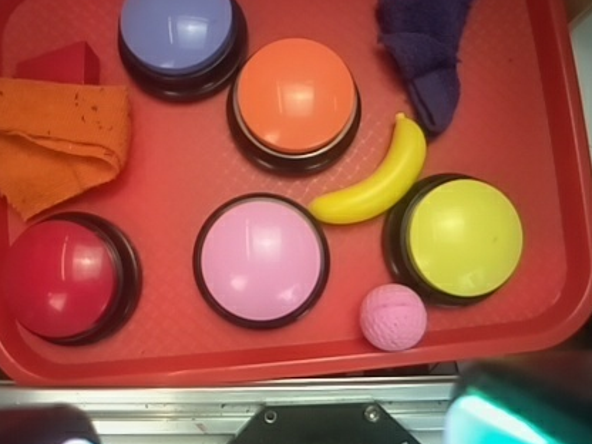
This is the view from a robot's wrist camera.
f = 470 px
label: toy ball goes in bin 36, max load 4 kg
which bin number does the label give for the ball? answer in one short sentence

the ball goes in bin 36.

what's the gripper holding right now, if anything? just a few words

nothing, it's empty

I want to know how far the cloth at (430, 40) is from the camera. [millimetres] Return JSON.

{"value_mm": 313}

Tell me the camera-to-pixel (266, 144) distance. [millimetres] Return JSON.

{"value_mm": 294}

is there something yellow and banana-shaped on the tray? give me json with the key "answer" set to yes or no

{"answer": "yes"}

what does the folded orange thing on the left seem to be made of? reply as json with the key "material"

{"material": "fabric"}

